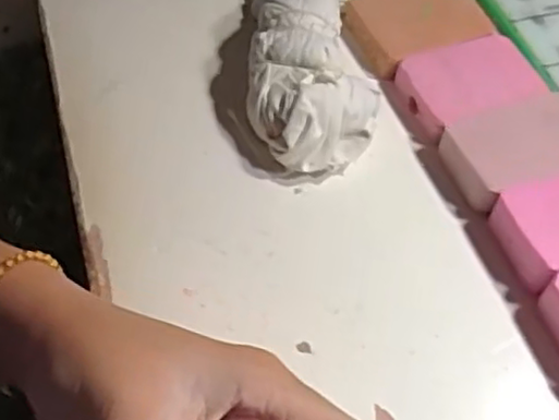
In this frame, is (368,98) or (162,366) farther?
(368,98)

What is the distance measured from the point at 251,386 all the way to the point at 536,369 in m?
0.148

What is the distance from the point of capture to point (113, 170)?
0.374 m

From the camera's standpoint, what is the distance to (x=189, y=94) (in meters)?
0.407

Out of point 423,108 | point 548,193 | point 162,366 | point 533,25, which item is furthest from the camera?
point 533,25

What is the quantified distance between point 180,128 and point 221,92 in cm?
3.1

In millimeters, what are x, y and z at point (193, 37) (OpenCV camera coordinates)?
(-51, -102, 429)

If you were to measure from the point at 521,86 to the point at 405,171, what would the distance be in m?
0.077

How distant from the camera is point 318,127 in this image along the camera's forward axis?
14.07 inches

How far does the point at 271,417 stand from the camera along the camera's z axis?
0.780ft

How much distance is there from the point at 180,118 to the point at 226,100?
2.7cm

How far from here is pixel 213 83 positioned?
40.7 cm

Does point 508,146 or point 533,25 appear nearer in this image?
point 508,146

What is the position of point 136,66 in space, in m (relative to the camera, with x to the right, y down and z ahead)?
(-0.081, -0.082, 0.414)

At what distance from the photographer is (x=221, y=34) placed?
1.425ft

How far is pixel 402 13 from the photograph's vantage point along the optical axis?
42.3 cm

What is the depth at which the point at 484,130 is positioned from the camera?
1.228ft

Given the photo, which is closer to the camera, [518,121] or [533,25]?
[518,121]

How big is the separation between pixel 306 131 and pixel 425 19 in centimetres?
11.9

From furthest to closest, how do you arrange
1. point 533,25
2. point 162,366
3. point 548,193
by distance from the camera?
point 533,25, point 548,193, point 162,366

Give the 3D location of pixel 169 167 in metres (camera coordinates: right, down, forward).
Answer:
(-0.057, -0.022, 0.380)

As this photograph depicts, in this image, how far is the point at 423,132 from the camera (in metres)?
0.395

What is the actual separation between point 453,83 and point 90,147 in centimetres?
19.4
